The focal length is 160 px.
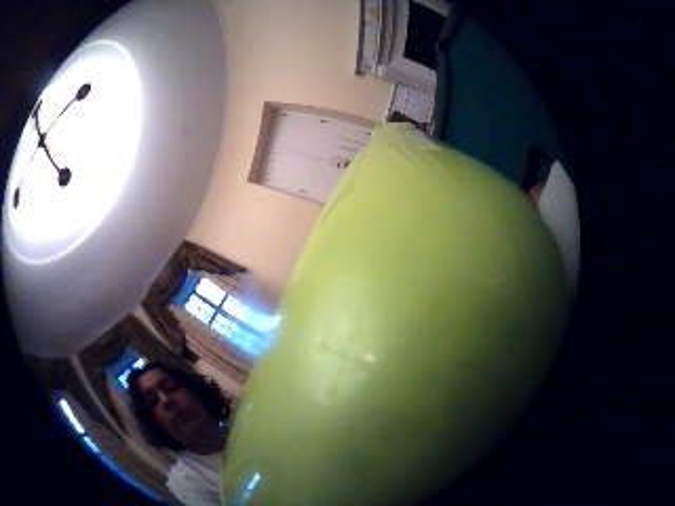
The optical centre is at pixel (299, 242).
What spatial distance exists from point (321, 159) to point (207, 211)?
2.344 meters

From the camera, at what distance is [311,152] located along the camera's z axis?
247.2cm

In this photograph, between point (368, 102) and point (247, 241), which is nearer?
point (368, 102)

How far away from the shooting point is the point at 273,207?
2.650 meters

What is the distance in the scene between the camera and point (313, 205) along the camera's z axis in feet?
8.157

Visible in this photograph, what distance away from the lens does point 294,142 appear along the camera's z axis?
2504 mm

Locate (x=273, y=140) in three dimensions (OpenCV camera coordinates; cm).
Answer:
(-46.7, -182.2, 259.4)

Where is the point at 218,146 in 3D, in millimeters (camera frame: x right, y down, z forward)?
(-1625, -1925, 2763)

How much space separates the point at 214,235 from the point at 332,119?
114.81 inches

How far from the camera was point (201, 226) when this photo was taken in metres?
2.962

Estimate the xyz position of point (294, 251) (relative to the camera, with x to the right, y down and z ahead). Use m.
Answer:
(-0.079, 0.155, 2.555)

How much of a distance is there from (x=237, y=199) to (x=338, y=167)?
182.9 cm

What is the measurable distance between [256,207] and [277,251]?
850 millimetres

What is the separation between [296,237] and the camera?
2.557 m

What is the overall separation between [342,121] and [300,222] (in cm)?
178.9

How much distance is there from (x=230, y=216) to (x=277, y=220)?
0.922 m

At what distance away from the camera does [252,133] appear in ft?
8.142

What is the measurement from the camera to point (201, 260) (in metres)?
2.516

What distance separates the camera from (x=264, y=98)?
2171 mm

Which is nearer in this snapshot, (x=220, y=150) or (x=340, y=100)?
(x=340, y=100)
